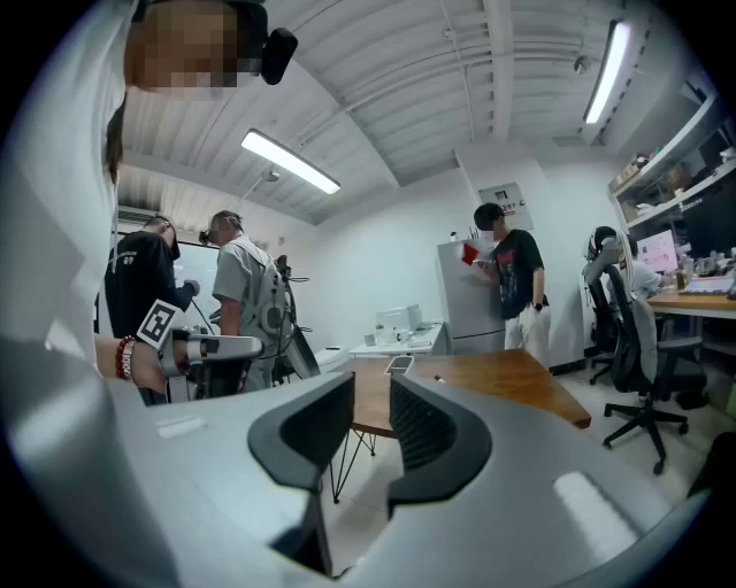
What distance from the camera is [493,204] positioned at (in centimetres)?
103.1

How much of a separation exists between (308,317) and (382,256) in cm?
181.8

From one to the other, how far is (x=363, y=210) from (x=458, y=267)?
1894 millimetres

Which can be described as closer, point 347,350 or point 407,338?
point 407,338

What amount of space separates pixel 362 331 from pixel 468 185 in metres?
2.499

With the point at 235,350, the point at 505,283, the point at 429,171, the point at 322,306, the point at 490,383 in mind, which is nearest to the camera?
the point at 235,350

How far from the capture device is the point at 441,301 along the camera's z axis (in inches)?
80.11

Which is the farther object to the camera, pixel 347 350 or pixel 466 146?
pixel 347 350

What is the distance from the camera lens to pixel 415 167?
219.8cm

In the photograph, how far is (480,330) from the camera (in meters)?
1.327

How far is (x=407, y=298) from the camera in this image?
2258mm

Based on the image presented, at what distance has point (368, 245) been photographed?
8.536 ft

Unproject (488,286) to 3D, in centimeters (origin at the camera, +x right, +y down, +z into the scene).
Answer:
(100.5, -2.2, 132.4)

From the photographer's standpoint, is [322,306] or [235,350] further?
[322,306]

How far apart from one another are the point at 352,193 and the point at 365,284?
1555 millimetres

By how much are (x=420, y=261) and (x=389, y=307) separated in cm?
75.3

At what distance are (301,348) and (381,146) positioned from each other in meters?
2.372

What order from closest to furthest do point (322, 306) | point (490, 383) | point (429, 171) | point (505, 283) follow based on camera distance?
point (490, 383) → point (505, 283) → point (429, 171) → point (322, 306)

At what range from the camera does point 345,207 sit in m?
2.883

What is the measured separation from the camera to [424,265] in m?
2.167

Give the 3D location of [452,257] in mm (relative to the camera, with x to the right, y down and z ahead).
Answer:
(720, -278, 1438)

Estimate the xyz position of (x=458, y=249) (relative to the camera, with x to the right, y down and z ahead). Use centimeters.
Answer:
(77.3, -35.0, 142.3)

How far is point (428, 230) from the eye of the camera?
2165 millimetres
